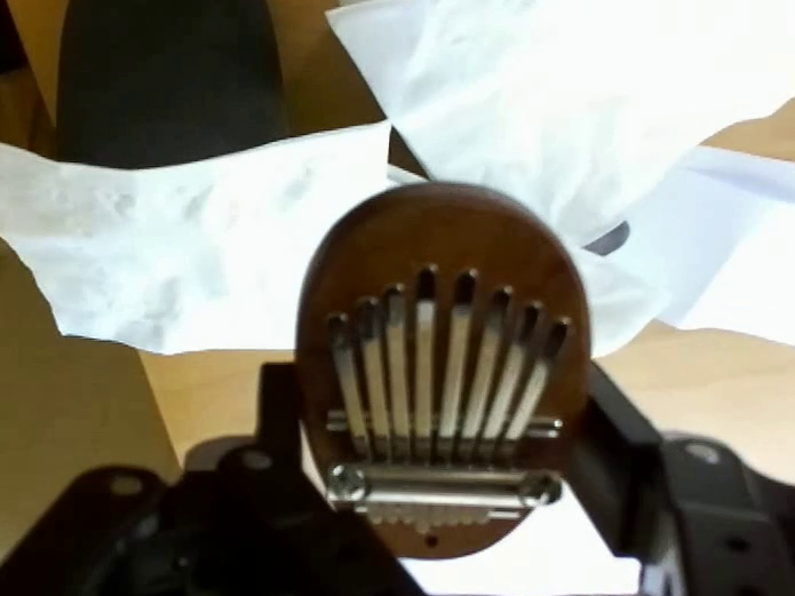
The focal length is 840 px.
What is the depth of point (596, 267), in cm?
36.3
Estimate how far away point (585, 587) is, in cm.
57.5
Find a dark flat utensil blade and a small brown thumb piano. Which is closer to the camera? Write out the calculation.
Dark flat utensil blade: at (166, 49), depth: about 31.8 cm
Small brown thumb piano: at (440, 363), depth: about 14.7 cm
Comparison: 14.7 < 31.8
Answer: small brown thumb piano
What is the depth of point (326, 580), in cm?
9.0
